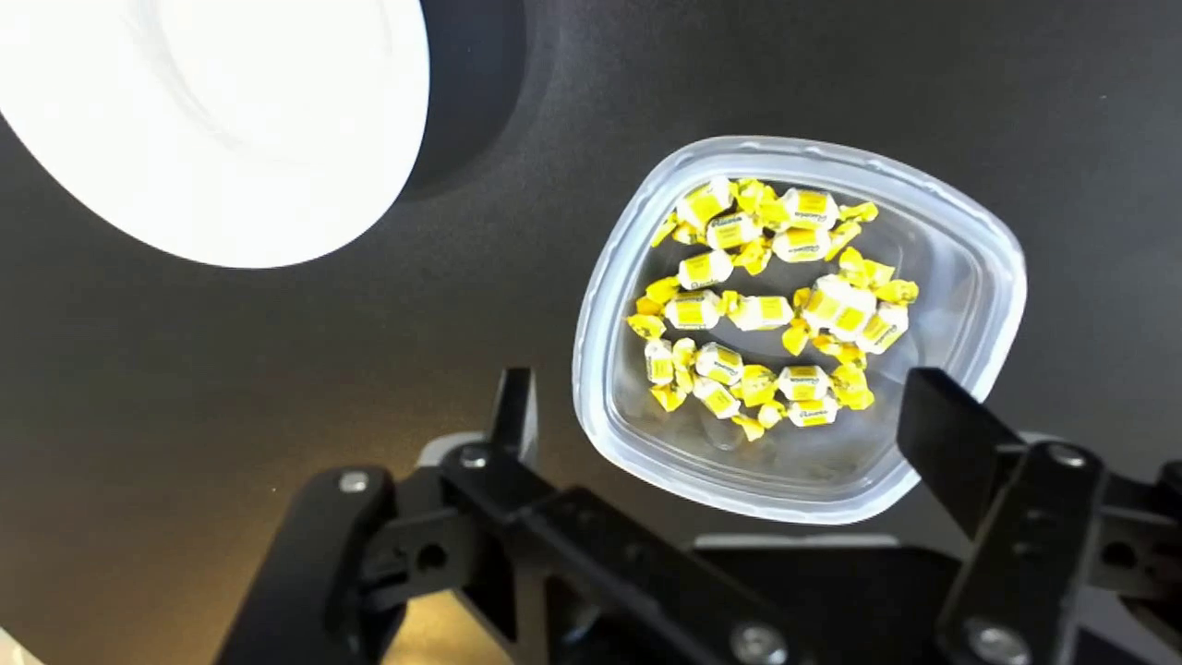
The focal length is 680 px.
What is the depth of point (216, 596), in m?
0.488
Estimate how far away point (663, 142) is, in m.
0.310
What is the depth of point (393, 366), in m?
0.381
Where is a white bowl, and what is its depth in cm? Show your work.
Position in the image: (278, 212)
Opposite edges: (16, 134), (423, 134)
Apparent size = 423 - 16 = 407 px
Real size ≈ 15.5 cm
Depth = focal length × real size / apparent size = 680 × 15.5 / 407 = 25.9 cm
